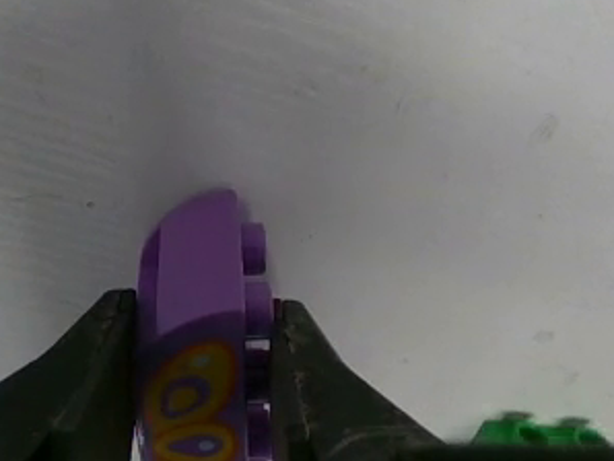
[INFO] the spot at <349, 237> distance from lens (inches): 6.2
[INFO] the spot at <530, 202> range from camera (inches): 6.3
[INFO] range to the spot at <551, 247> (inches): 6.6
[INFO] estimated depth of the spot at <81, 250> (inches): 5.9
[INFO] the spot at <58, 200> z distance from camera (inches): 5.7
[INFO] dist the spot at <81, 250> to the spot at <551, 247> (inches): 3.7
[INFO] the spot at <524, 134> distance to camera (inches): 5.9
